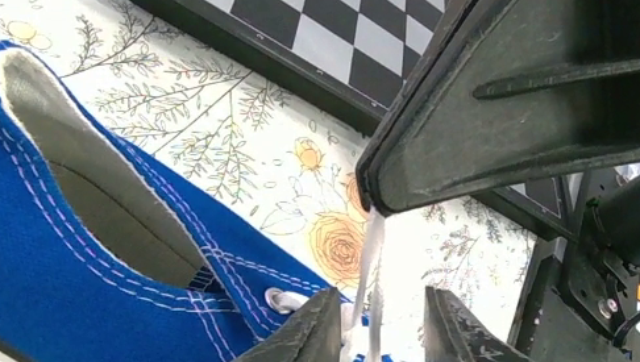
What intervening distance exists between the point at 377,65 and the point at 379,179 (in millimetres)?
226

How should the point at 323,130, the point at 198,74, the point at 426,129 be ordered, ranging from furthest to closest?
the point at 323,130 > the point at 198,74 > the point at 426,129

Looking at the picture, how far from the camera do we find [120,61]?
10.66 inches

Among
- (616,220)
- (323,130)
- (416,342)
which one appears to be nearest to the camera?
(416,342)

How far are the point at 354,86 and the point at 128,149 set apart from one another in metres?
0.177

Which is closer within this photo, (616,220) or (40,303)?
(40,303)

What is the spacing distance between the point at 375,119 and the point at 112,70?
13.4 centimetres

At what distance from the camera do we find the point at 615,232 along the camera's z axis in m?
0.393

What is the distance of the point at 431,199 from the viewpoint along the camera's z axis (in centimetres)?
13.4

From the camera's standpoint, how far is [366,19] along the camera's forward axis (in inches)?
14.41

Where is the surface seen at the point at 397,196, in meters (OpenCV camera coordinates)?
(0.018, 0.004, 0.131)

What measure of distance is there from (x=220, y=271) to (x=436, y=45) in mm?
86

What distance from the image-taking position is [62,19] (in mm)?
266

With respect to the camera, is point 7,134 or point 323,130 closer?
point 7,134

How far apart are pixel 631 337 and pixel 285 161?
0.899ft

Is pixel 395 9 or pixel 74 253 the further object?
pixel 395 9

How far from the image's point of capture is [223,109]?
287mm

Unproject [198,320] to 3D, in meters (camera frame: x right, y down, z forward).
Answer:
(-0.033, 0.038, 0.158)

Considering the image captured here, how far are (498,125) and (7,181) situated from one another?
4.77 inches

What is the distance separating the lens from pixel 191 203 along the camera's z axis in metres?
0.177

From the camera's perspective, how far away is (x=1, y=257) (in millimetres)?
146

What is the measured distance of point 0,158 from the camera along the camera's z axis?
0.149 meters

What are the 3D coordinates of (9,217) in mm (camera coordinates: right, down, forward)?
(-75, 9, 148)
